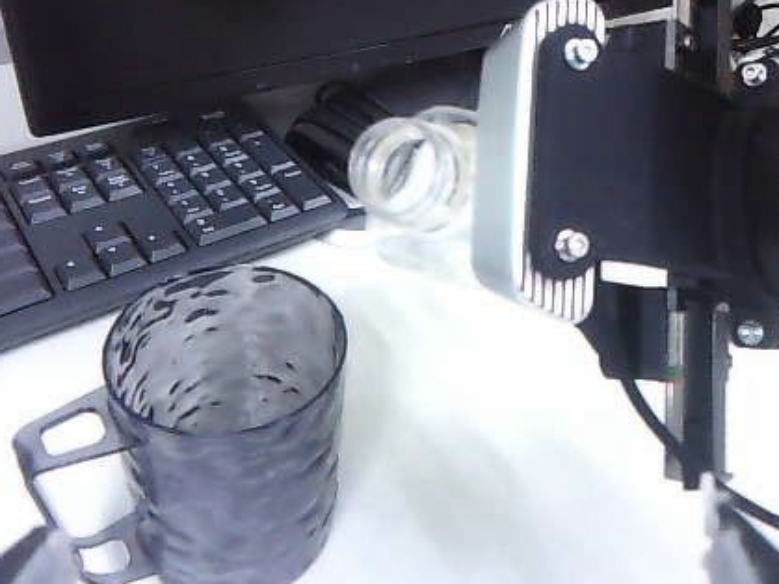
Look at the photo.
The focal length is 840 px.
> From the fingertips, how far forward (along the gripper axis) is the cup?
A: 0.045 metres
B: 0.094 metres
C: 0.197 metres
C
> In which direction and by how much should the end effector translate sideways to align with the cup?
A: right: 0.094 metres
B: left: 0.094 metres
B
